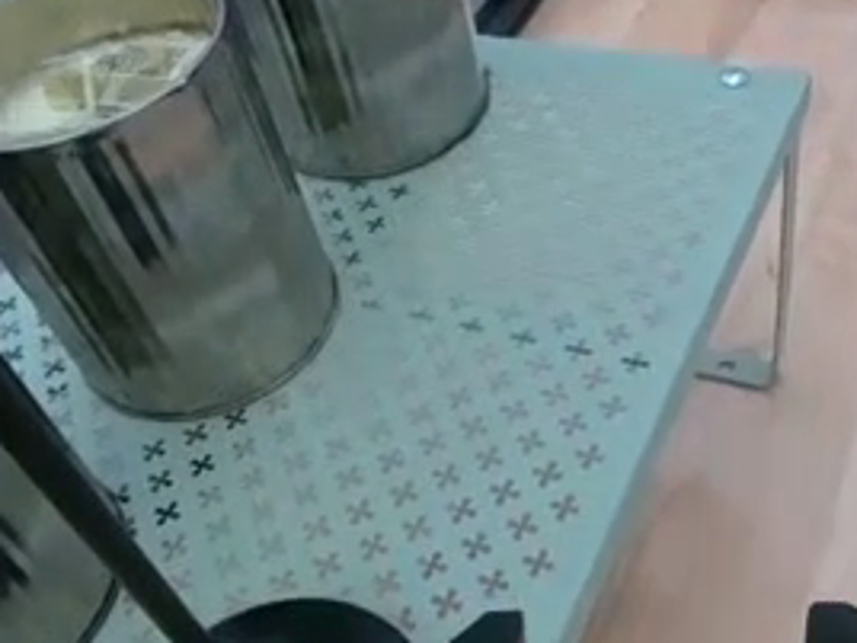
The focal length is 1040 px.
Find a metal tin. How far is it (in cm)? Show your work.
Location: (145, 222)
Endpoints: (3, 254), (268, 127)
Span in pixels = sqrt((268 - 3)^2 + (254 - 127)^2) = 294 px
Real span ≈ 6.7 cm
Depth = focal length * real span / span in pixels = 1040 * 6.7 / 294 = 23.7 cm
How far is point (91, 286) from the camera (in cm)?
24.0
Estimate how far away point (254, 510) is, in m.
0.256
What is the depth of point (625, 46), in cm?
60.7
